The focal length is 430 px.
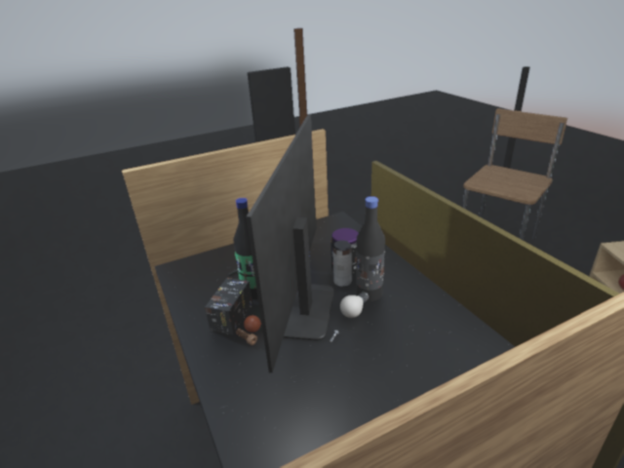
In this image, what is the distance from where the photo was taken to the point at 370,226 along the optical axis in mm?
1113

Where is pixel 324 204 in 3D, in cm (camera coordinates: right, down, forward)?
(5.1, -12.5, 181.3)

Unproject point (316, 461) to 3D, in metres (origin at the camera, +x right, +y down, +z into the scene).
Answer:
(0.005, 0.235, 0.446)

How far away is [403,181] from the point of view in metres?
1.506

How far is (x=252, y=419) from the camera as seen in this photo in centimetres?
90.8

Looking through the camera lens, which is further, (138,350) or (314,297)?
(138,350)

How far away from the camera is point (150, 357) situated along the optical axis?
224.2cm

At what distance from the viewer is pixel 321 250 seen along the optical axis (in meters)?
1.452

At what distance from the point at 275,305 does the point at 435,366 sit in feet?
1.352

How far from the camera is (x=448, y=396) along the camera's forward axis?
1.660 ft

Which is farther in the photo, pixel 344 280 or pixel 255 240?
pixel 344 280

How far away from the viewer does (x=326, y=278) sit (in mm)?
1316

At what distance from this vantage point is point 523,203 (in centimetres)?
257.4

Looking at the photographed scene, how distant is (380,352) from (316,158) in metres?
0.884

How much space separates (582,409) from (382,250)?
55.2 cm

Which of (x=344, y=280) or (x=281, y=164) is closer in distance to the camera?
(x=281, y=164)

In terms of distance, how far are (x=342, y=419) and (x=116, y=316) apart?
203.8 cm
